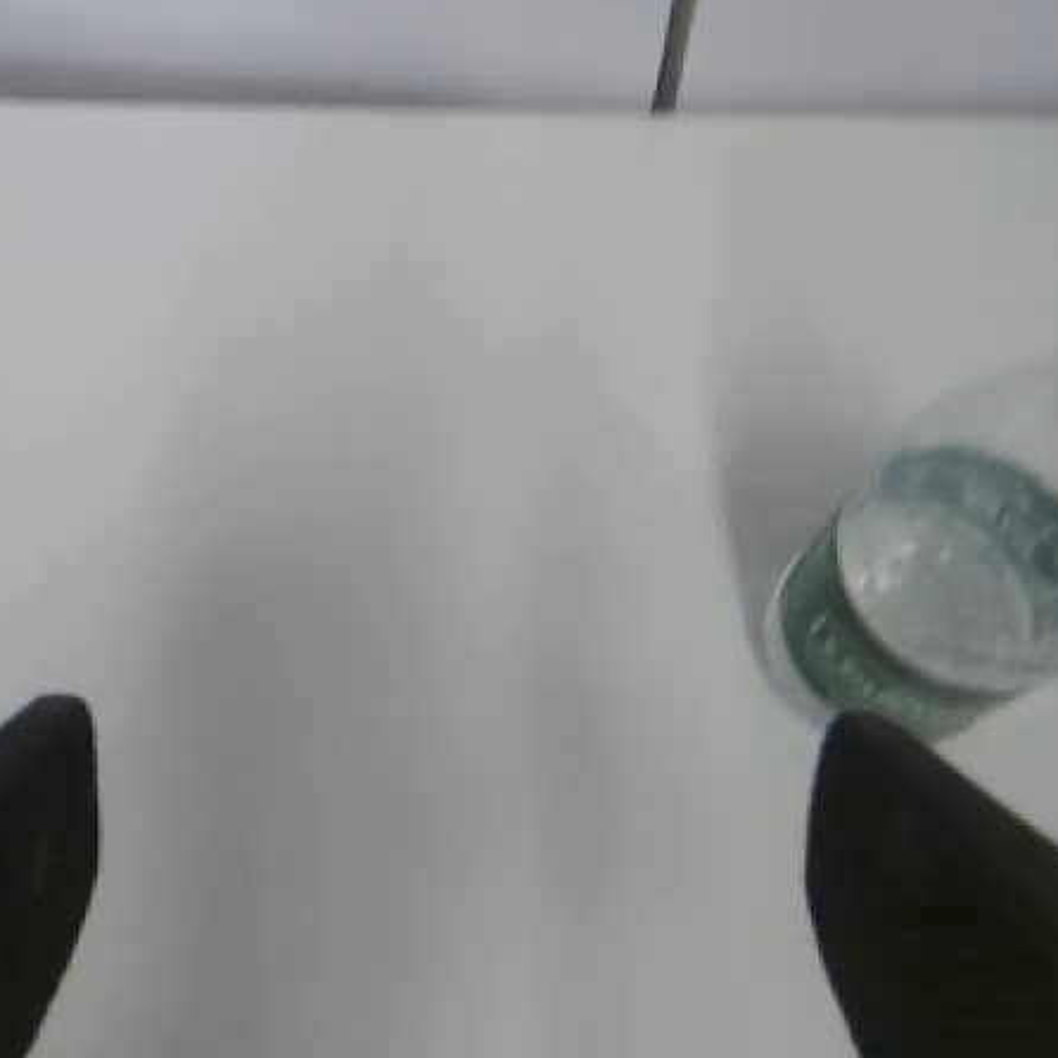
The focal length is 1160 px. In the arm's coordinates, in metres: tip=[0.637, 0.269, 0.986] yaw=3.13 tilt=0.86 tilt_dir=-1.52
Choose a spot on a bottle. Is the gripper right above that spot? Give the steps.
Bottle: at (1028, 523)
Going straight down, the gripper lands at: (506, 950)
Error right in the image ≈ 0.105 m
Error up in the image ≈ 0.070 m
Image right, in the arm's axes = (cos(yaw), sin(yaw)) = (cos(3.13), sin(3.13)) = (-1.000, 0.012)
Image up, in the arm's axes = (-sin(yaw), cos(yaw)) = (-0.012, -1.000)
Move = error right × image right + error up × image up = 0.105 × (-1.000, 0.012) + 0.070 × (-0.012, -1.000) = (-0.106, -0.069) m
Goal = tip + move = (0.637, 0.269) + (-0.106, -0.069) = (0.531, 0.200) m
Distance to move = √((-0.106)² + (-0.069)²) = 0.126 m
Lined up (within 0.02 m)? 0.126 ≥ 0.02, so no
